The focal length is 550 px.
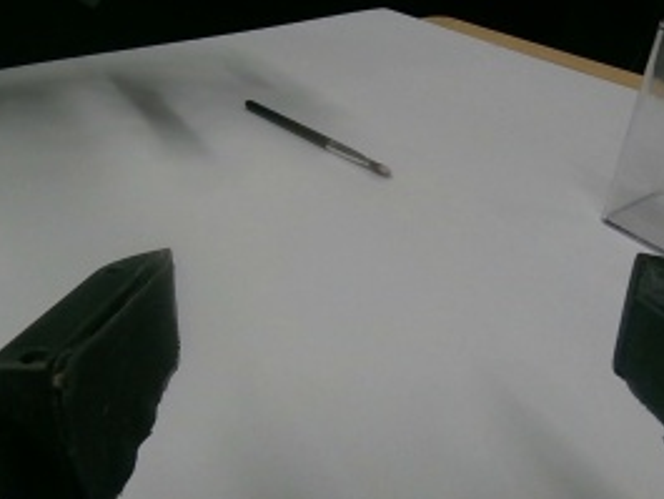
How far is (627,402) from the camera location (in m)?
0.194

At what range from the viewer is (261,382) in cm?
20.8

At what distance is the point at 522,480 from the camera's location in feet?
0.563

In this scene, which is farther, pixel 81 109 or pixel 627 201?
pixel 81 109

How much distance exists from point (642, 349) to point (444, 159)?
0.280m

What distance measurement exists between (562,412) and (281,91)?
0.350 m

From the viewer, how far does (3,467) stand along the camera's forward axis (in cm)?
6.4

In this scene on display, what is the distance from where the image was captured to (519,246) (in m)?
0.274

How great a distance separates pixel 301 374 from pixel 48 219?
0.186 meters

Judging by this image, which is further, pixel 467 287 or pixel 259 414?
pixel 467 287

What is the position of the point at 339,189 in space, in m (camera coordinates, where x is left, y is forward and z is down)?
(-0.005, 0.325, -0.036)

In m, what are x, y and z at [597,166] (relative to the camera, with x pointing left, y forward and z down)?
(-0.168, 0.340, -0.052)

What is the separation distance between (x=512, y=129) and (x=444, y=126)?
0.158 feet

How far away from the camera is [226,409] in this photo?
0.198 meters

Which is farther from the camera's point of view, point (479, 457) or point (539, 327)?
point (539, 327)

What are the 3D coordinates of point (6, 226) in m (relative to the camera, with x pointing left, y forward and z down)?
(0.178, 0.300, -0.012)

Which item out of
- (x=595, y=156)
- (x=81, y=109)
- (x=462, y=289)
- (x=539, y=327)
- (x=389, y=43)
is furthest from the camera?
(x=389, y=43)

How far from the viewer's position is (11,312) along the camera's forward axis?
9.61 inches

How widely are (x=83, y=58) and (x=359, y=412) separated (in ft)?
1.641

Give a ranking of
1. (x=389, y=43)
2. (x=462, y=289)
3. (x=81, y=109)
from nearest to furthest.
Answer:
(x=462, y=289), (x=81, y=109), (x=389, y=43)

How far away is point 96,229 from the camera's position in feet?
0.971

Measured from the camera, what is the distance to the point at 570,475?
0.564 ft

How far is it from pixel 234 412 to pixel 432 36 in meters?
0.502
